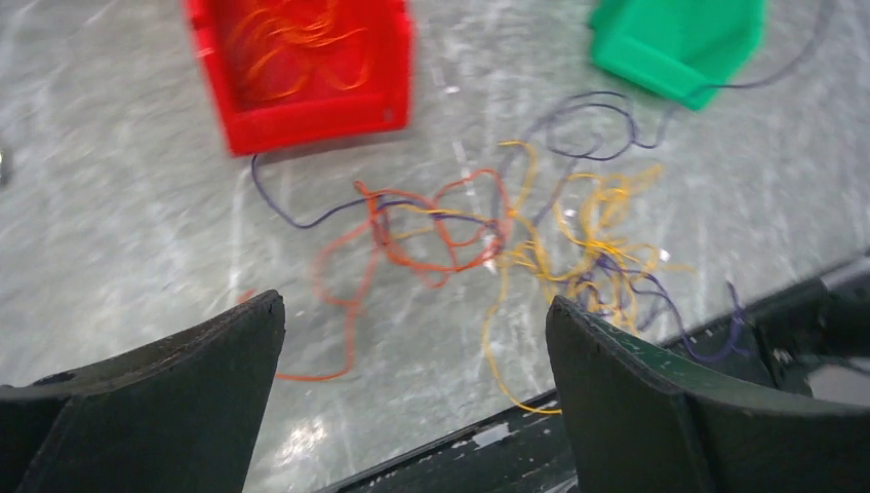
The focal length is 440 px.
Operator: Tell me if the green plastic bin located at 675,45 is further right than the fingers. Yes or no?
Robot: Yes.
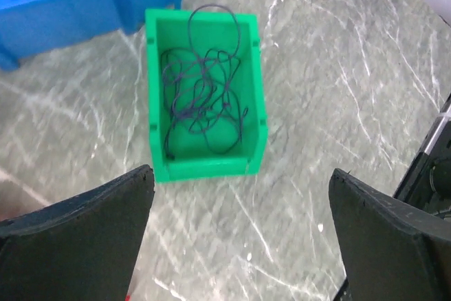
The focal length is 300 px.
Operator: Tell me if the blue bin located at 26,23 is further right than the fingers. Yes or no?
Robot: No.
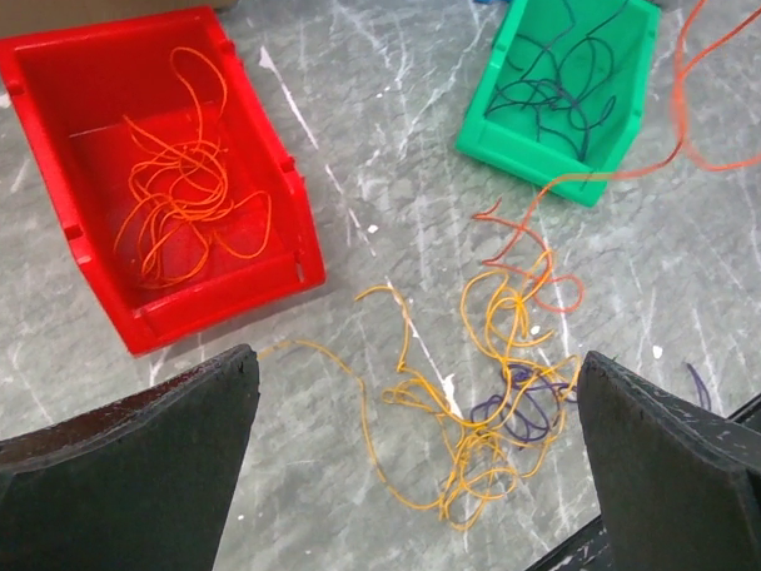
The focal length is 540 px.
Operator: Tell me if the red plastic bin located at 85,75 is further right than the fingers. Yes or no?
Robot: No.
